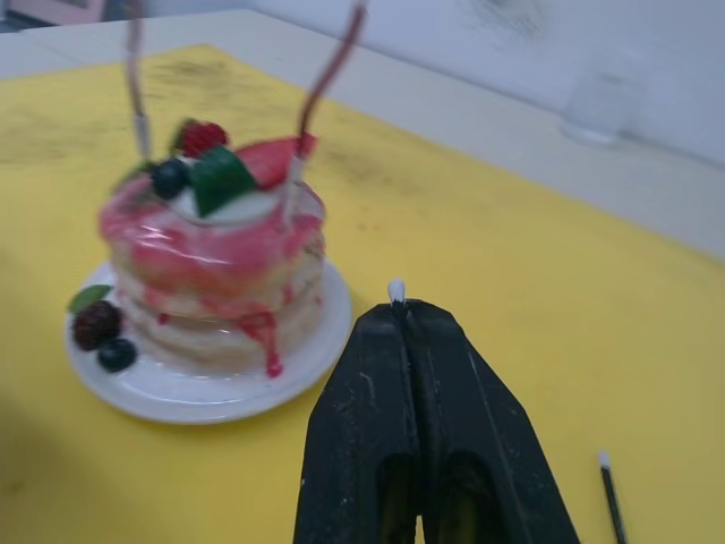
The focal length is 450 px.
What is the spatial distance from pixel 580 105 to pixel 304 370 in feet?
1.80

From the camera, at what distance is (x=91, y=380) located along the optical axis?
165mm

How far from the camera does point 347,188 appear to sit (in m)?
0.32

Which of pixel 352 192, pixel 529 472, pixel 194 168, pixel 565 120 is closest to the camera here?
pixel 529 472

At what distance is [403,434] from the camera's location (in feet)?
0.20

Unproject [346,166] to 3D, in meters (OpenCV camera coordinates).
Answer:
(-0.013, -0.081, 0.346)

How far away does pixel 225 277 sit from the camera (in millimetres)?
149

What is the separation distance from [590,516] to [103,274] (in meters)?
0.22

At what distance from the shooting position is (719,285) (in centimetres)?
28.6

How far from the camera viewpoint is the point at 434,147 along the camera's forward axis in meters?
0.40

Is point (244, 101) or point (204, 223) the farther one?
point (244, 101)

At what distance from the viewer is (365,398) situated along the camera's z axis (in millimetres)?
65

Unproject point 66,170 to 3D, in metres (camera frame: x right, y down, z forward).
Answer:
(-0.194, -0.065, 0.286)

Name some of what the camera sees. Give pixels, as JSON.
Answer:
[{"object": "match", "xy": [397, 291]}]

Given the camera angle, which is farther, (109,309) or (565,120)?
(565,120)

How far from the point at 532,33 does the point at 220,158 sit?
0.56 metres

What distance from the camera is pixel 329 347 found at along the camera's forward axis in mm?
192

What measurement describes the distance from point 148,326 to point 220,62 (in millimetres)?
428
